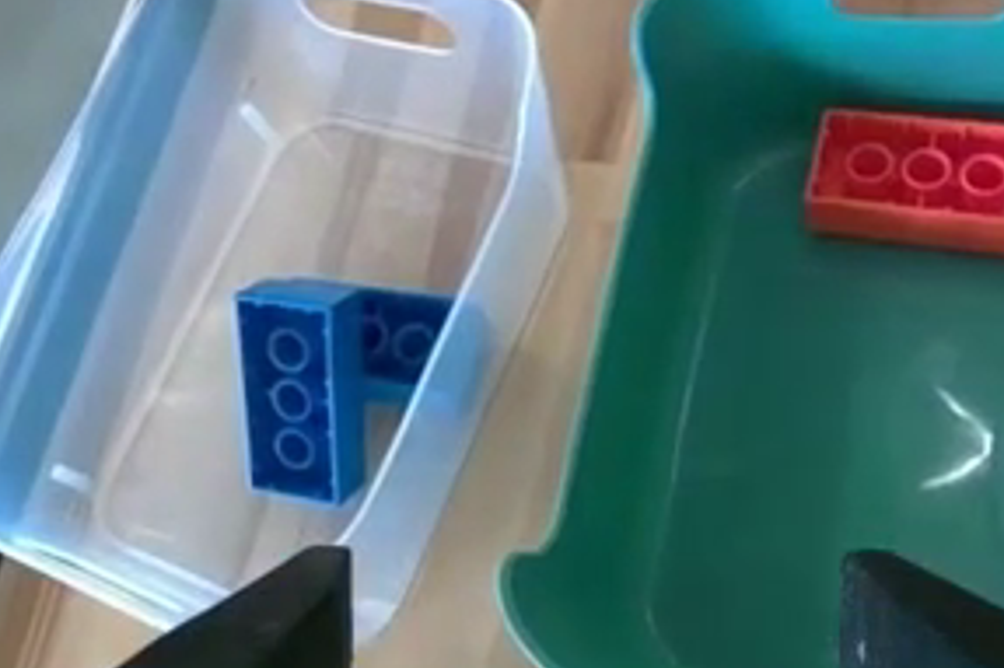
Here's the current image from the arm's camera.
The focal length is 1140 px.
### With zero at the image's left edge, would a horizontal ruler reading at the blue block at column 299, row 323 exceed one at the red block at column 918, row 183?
no

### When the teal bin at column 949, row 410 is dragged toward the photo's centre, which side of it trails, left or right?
right

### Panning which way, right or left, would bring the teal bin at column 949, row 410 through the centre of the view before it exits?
right

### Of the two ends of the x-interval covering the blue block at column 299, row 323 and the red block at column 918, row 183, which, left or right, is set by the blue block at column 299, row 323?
left

